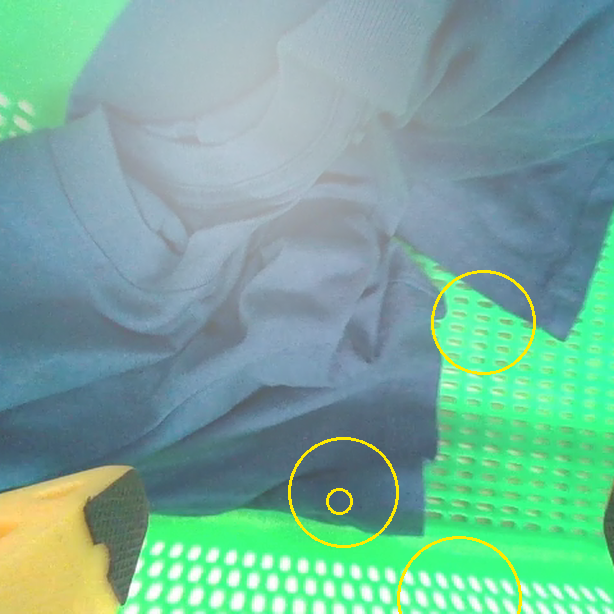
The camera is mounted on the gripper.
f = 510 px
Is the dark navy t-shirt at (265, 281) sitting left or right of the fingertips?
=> left
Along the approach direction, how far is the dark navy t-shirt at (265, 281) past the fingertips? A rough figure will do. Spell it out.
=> eleven centimetres
